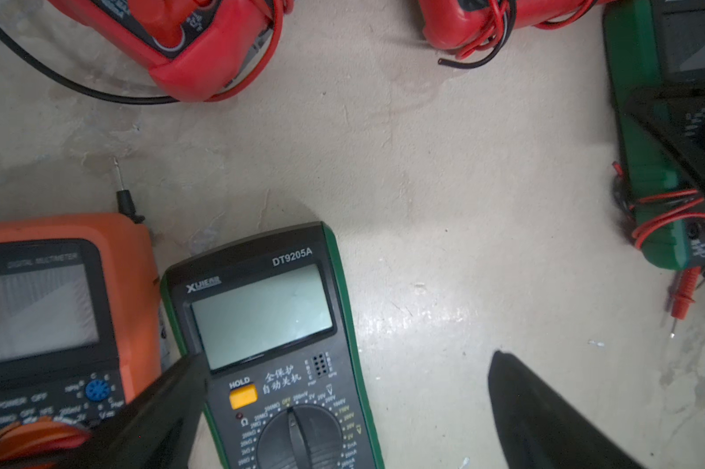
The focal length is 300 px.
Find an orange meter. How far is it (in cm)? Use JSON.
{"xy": [30, 311], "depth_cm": 11.1}
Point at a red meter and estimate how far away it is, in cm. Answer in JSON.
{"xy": [439, 11], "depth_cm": 14.5}
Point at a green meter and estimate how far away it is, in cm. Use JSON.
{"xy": [270, 347], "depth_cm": 14.7}
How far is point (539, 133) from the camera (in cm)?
19.8
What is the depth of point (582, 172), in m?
0.206
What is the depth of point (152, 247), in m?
0.156
